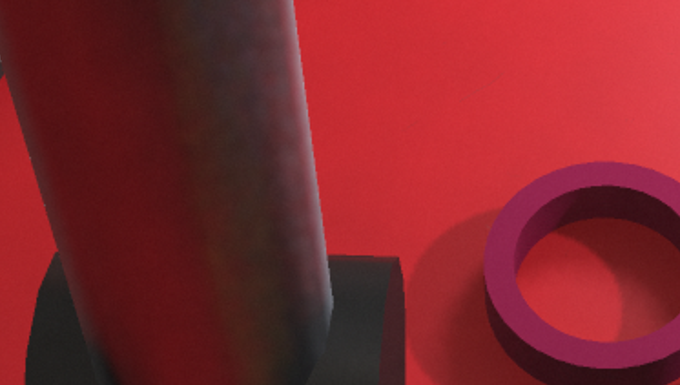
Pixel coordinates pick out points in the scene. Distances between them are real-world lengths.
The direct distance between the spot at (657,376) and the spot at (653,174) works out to 91 mm.
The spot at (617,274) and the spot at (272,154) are 346 mm apart.
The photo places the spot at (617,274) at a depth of 890 mm.
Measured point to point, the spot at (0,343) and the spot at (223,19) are 402 mm apart.
